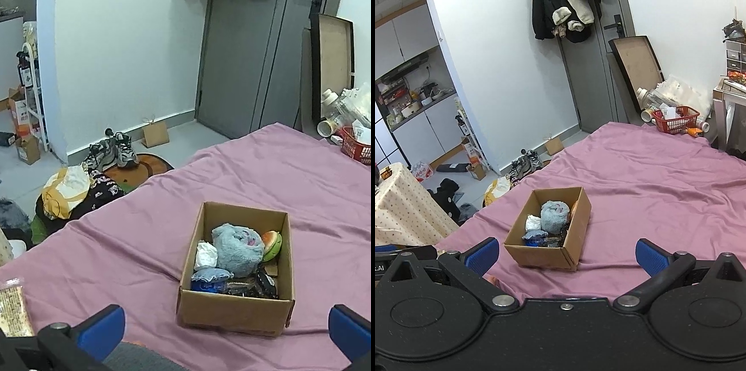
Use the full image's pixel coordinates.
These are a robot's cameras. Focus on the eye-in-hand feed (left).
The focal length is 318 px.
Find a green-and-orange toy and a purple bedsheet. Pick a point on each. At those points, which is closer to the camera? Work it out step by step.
Green-and-orange toy: at (272, 241), depth ≈ 53.3 cm
Purple bedsheet: at (357, 237), depth ≈ 63.6 cm
Depths: 53.3 < 63.6
Answer: green-and-orange toy
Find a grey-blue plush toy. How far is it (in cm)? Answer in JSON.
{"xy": [237, 248], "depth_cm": 49.1}
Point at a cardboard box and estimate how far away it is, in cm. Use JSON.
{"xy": [237, 272], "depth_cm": 50.2}
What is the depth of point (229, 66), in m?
1.596
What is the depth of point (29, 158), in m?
1.374
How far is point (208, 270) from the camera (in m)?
0.476
